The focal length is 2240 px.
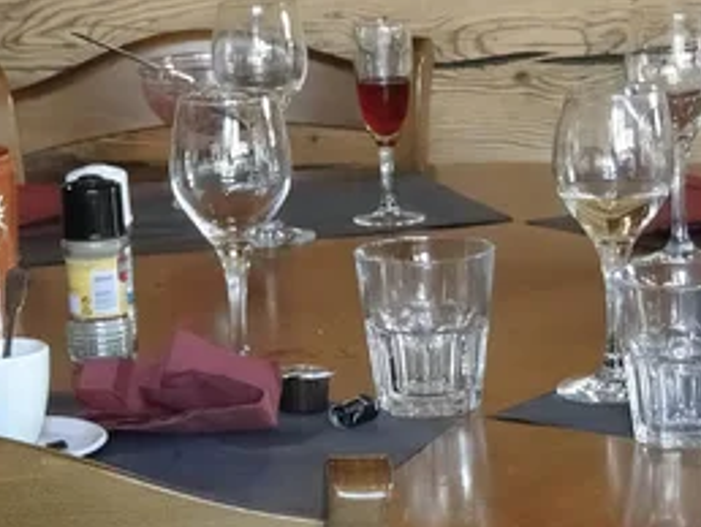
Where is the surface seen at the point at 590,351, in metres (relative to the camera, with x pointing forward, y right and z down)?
(1.54, 0.17, 0.06)

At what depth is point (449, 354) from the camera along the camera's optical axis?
139cm

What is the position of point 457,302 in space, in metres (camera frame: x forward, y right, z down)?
(1.41, 0.07, 0.02)

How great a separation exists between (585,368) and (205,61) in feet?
3.31

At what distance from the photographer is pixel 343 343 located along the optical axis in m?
1.59

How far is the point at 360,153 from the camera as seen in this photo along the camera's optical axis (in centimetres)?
277

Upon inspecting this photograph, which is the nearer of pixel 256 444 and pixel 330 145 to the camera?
pixel 256 444

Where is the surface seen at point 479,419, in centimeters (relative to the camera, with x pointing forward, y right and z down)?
(137, 8, 10)

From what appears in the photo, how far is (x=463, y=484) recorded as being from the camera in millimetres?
1230

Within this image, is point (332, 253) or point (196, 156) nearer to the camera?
point (196, 156)

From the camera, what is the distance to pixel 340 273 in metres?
1.85

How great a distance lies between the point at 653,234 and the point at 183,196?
0.47 meters

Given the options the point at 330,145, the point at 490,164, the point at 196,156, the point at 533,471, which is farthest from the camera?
the point at 330,145

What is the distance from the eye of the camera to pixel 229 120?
1.62 m

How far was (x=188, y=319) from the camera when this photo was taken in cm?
169

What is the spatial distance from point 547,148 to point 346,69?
0.36m

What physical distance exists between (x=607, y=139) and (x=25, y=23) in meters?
1.40

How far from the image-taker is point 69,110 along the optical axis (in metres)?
2.46

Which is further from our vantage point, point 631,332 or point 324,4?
point 324,4

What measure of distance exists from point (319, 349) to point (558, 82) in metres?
1.21

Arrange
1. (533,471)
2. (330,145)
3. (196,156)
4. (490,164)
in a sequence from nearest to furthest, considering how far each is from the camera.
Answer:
(533,471) < (196,156) < (490,164) < (330,145)

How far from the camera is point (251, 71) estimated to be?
7.10ft

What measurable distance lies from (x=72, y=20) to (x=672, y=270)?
1470 millimetres
